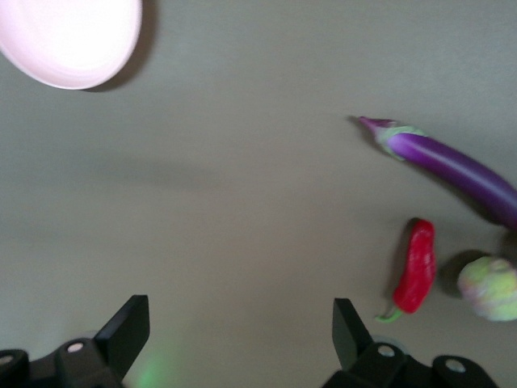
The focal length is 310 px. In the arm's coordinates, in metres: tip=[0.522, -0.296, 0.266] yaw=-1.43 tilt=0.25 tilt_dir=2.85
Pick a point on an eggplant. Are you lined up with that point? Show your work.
Eggplant: pixel (452, 166)
Going straight down, the gripper lands at: (274, 181)
Error right in the image ≈ 0.202 m
Error up in the image ≈ 0.032 m
Image right, in the arm's axes = (cos(yaw), sin(yaw)) = (cos(-1.43), sin(-1.43)) = (0.140, -0.990)
Image up, in the arm's axes = (-sin(yaw), cos(yaw)) = (0.990, 0.140)
Move = error right · image right + error up · image up = 0.202 · (0.140, -0.990) + 0.032 · (0.990, 0.140) = (0.060, -0.196) m
New position = tip + move = (0.522, -0.296) + (0.060, -0.196) = (0.582, -0.492) m
Length of the move = √(0.060² + (-0.196)²) = 0.205 m
Lined up (within 0.02 m)? 0.205 ≥ 0.02, so no
